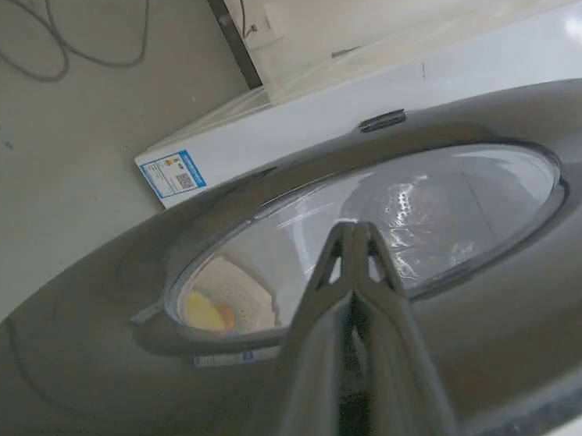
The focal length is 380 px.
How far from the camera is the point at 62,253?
2.017ft

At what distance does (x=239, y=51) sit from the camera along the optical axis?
3.434ft

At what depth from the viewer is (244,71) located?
1.06 meters

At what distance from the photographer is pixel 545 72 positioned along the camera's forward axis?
46.6 cm

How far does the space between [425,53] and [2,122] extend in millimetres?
603

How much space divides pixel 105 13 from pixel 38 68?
188 millimetres

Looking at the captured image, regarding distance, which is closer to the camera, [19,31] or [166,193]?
[19,31]

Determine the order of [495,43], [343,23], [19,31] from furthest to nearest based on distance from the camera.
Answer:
1. [343,23]
2. [19,31]
3. [495,43]

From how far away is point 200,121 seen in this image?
0.84 metres

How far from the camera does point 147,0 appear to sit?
82.7 cm

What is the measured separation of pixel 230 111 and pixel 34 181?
1.177 feet

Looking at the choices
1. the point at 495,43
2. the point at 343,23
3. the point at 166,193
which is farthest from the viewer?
the point at 343,23

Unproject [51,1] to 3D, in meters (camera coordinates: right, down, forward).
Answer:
(-0.382, -0.349, 0.664)

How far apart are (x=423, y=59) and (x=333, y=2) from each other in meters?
0.53

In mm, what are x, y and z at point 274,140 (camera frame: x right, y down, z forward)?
(-26, -129, 649)

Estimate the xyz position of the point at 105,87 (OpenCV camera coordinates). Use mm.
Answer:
(-318, -227, 719)

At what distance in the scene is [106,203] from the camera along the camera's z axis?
0.68 m

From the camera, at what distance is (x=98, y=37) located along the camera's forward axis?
2.372 feet

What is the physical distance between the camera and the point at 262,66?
43.54 inches

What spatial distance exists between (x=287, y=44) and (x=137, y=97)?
46.0 centimetres

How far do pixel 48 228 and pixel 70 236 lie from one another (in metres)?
0.03

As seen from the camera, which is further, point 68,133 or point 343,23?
point 343,23
